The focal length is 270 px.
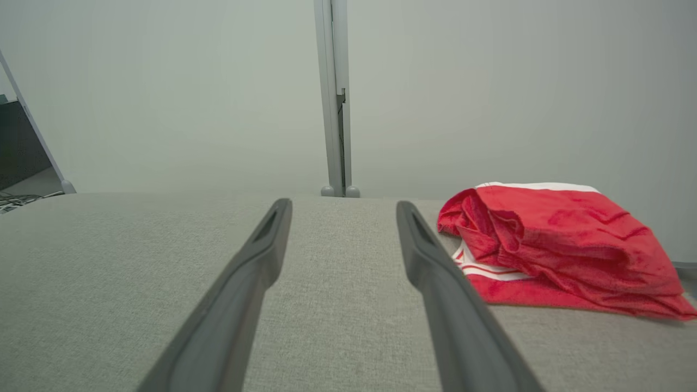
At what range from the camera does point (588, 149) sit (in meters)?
0.593

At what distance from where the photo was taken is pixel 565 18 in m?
0.496

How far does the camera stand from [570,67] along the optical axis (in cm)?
53.0

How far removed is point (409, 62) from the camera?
0.581m

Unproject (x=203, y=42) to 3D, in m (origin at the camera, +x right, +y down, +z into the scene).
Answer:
(-0.341, -0.357, 0.632)

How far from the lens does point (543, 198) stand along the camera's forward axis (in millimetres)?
302

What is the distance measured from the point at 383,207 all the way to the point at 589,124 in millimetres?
528

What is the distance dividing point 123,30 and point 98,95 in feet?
0.734

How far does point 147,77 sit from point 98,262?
0.597m

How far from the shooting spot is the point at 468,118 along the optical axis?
612 mm

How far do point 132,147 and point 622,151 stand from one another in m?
1.305

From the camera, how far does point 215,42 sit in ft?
2.057

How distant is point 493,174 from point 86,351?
0.754 metres

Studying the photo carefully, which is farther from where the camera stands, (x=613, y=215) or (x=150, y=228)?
(x=150, y=228)

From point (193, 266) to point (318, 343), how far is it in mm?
174

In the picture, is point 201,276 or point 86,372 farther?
point 201,276

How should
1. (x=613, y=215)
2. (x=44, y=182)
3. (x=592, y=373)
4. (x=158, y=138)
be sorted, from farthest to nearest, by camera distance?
1. (x=44, y=182)
2. (x=158, y=138)
3. (x=613, y=215)
4. (x=592, y=373)

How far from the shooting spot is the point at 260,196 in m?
0.469

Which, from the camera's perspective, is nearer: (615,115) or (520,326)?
(520,326)

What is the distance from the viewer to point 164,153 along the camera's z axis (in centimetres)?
80.2

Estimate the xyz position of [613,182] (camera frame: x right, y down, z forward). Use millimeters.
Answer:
(634, -21, 613)

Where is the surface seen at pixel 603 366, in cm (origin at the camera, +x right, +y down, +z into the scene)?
(19.2, 13.1, 18.9)

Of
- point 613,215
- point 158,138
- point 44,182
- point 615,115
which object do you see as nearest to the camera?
point 613,215
